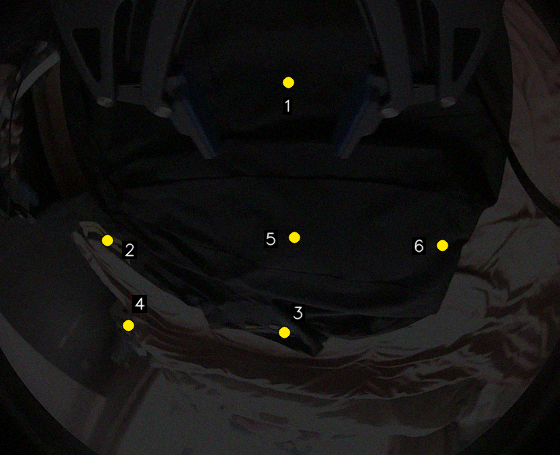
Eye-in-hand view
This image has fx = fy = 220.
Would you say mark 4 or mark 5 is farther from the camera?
mark 4
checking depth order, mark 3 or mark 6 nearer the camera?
mark 6
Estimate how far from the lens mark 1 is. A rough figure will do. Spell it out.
five inches
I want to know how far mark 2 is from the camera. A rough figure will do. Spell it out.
fourteen inches
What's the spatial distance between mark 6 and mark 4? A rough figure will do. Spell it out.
fifty-nine inches
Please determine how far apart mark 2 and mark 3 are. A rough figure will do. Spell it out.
sixteen inches
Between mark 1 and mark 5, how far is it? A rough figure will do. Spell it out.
six inches
